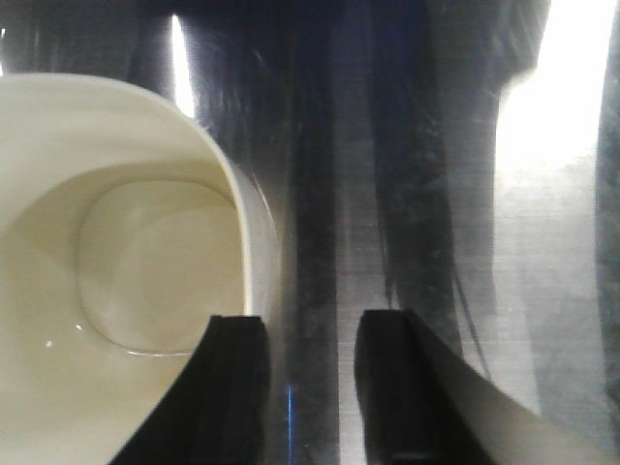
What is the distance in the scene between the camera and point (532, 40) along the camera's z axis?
0.269 meters

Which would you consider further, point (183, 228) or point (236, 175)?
point (183, 228)

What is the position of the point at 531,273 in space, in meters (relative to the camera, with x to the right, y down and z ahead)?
(0.120, 0.031, 0.261)

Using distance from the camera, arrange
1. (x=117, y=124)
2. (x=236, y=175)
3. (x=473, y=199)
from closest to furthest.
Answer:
(x=117, y=124) → (x=236, y=175) → (x=473, y=199)

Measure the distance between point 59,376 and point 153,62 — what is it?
0.177m

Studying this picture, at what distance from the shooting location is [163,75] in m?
0.279

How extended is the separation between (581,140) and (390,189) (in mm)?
107

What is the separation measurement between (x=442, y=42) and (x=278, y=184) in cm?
12.2

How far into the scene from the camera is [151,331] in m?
0.270

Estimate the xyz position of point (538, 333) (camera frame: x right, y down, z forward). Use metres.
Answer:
(0.122, 0.063, 0.259)

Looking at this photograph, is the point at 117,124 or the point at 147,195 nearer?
the point at 117,124

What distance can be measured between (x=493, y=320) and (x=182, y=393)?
0.217 metres

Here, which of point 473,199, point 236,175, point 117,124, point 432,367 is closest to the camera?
point 432,367

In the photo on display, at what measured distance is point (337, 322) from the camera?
261 millimetres

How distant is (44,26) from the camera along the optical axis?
284 millimetres

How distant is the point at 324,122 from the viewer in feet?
0.890

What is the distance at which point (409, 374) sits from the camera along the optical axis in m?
0.087

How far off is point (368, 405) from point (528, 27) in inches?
10.06

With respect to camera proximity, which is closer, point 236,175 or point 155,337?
point 236,175

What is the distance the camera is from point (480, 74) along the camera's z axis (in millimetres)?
267

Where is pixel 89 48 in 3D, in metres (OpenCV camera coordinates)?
(-0.129, -0.098, 0.282)

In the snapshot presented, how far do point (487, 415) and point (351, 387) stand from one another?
0.200 m

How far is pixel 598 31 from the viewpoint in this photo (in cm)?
26.9
